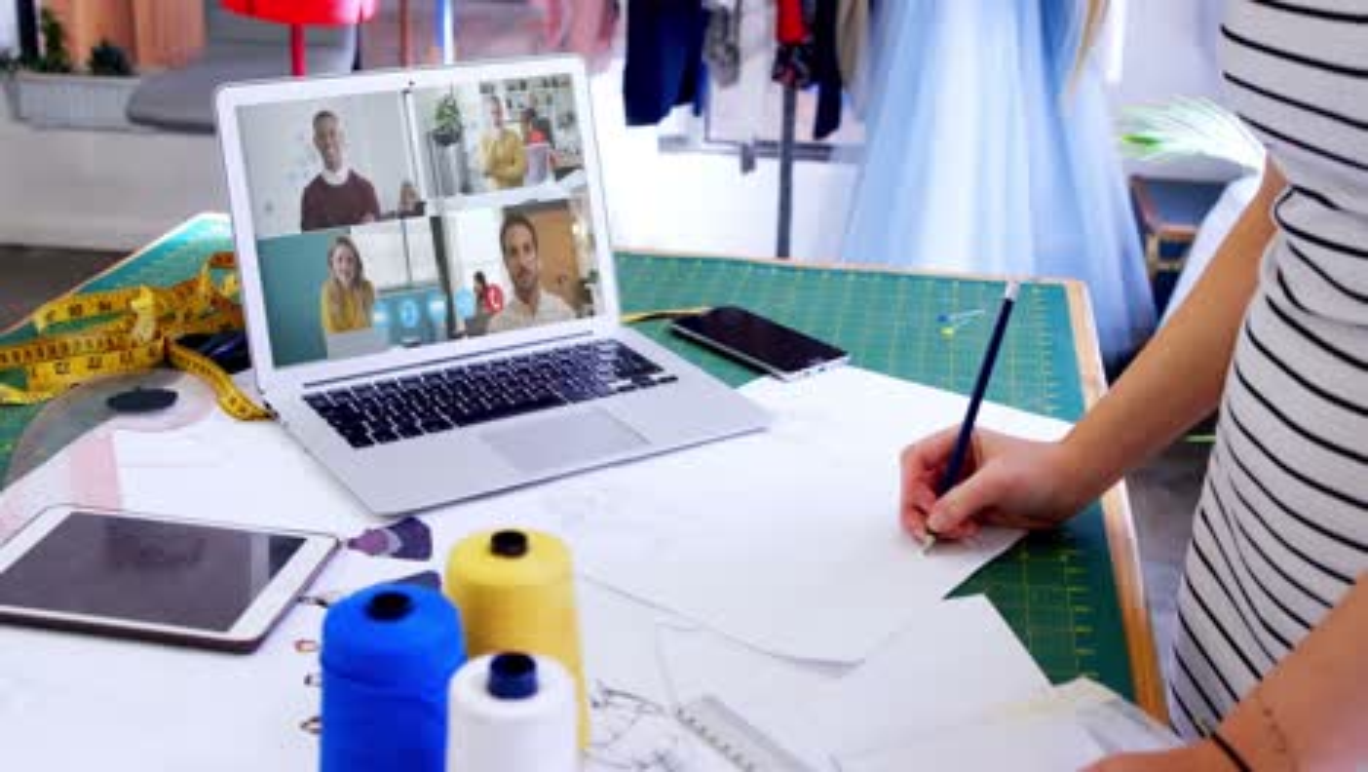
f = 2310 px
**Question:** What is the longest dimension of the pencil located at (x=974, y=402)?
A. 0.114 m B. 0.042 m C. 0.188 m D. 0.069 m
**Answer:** C

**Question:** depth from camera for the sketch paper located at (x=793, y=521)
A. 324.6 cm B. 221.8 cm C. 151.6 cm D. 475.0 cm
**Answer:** C

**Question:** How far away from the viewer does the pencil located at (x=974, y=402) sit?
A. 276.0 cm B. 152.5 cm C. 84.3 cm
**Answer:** B

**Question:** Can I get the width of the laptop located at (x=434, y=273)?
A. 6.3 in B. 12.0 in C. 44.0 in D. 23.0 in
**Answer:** B

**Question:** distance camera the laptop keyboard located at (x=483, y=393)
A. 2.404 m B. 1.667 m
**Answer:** B

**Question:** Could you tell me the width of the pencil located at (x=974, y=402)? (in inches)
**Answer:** 0.3 in

